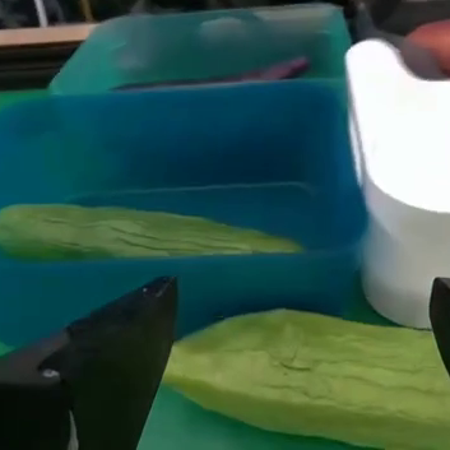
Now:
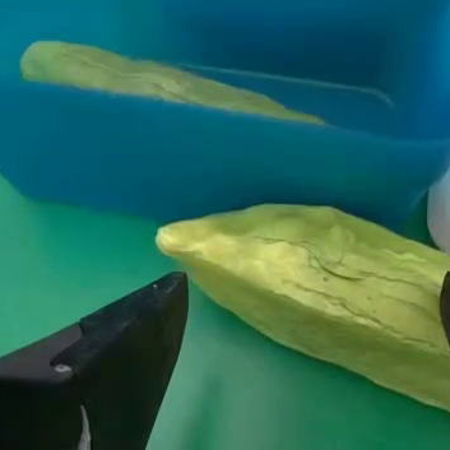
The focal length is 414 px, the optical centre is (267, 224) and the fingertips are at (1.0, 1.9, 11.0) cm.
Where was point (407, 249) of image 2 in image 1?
[345, 331]
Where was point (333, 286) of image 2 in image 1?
[292, 378]
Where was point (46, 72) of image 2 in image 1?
[16, 233]
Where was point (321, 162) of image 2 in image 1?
[262, 279]
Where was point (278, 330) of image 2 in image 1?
[259, 418]
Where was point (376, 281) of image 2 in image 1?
[326, 365]
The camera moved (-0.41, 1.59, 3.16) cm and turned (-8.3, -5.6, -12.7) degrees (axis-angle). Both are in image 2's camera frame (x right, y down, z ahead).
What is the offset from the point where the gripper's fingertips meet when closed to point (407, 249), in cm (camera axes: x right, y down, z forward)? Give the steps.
Same point in image 1: (345, 331)
Lens distortion: small
With the camera's turn undone = (345, 331) rotated by (8.3, 5.6, 12.7) degrees = (366, 290)
Disparity in x = 366 − 407 = -41 px
Pixels from centre = 366 − 267 = 99 px
Depth = (focal length × move right − pixels from centre × move ahead) / disparity = (414 × (-0.41) − 99 × 3.16) / (-41) = (-169.74 − 312.84) / (-41) = -482.58 / (-41) = 11.8 cm
Right of the camera = (x − centre x) × depth / focal length = (407 − 267) × 11.8 / 414 = 4.0 cm
Down from the camera = (y − centre y) × depth / focal length = (249 − 224) × 11.8 / 414 = 0.7 cm
Offset = (right, down, depth) − fingertips = (4.0, 0.7, 11.8) − (1.0, 1.9, 11.0) = (3.0, -1.2, 0.8) cm
Between the fingers? maybe
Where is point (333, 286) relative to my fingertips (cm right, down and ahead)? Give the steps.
Same point in image 1: (292, 378)
Lens distortion: small
With the camera's turn undone = (292, 378) rotated by (8.3, 5.6, 12.7) degrees = (304, 320)
Disparity in y = 320 − 286 = 34 px
Pixels from centre = 320 − 224 = 96 px
Depth = (focal length × move down − pixels from centre × move ahead) / disparity = (414 × 1.59 − 96 × 3.16) / 34 = (658.26 − 303.36) / 34 = 354.9 / 34 = 10.4 cm
Right of the camera = (x − centre x) × depth / focal length = (333 − 267) × 10.4 / 414 = 1.7 cm
Down from the camera = (y − centre y) × depth / focal length = (286 − 224) × 10.4 / 414 = 1.6 cm
Offset = (right, down, depth) − fingertips = (1.7, 1.6, 10.4) − (1.0, 1.9, 11.0) = (0.7, -0.3, -0.6) cm
Between the fingers? yes
